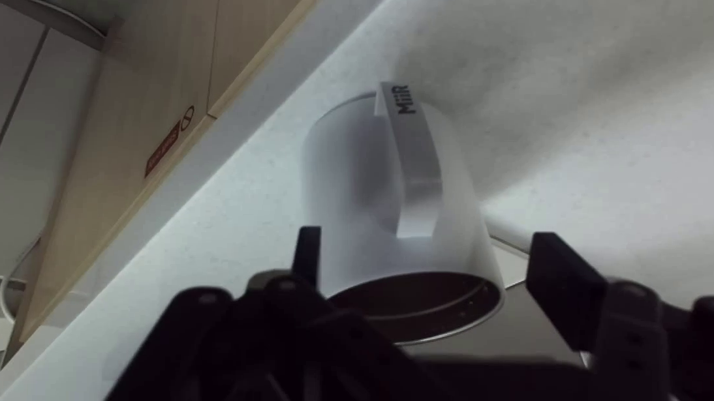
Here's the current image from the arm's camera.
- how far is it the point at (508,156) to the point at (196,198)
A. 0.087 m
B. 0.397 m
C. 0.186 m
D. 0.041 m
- C
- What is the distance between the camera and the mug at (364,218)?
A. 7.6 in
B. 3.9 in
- A
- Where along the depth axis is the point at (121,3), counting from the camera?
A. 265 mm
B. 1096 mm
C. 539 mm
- B
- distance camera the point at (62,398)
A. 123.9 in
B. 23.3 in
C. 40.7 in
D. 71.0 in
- B
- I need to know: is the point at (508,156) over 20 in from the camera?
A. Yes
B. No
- B
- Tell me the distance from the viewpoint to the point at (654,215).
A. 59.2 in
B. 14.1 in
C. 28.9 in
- B
